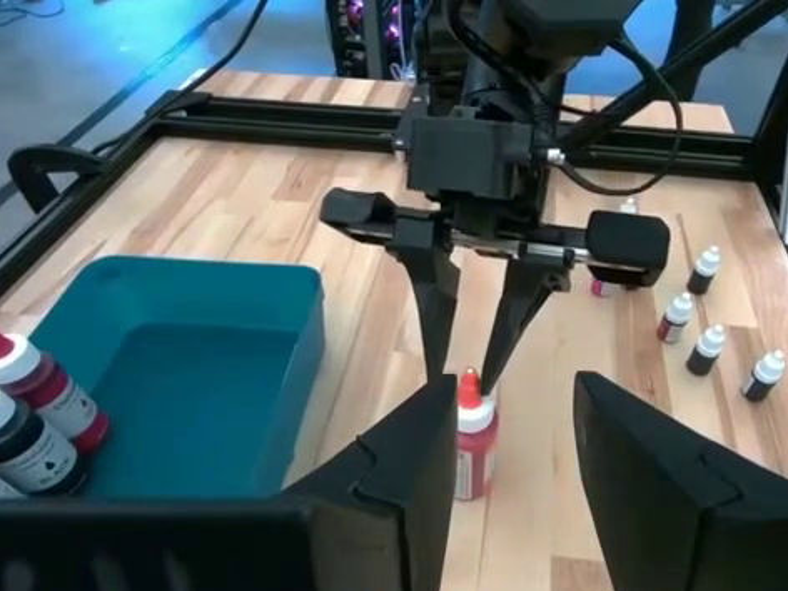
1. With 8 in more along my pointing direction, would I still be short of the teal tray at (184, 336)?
Yes
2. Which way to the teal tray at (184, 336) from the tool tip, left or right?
Left
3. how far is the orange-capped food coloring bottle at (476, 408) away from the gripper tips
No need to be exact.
7 in
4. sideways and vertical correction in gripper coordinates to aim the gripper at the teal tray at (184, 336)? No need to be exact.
10 in to the left and 5 in down
